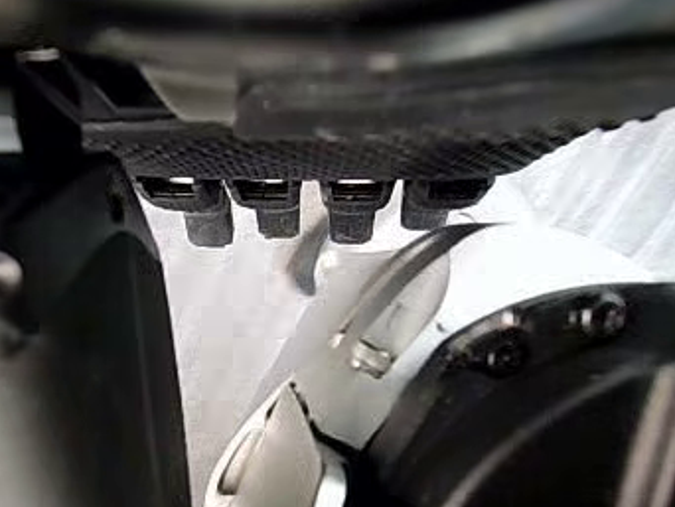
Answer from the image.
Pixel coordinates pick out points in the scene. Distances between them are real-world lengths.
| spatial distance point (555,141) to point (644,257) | 60.1 cm. |
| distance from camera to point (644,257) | 61.6 cm. |
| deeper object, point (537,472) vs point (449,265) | Point (449,265). |
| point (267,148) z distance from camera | 8.5 cm. |
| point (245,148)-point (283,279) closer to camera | Point (245,148). |
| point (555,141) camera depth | 8.3 cm. |
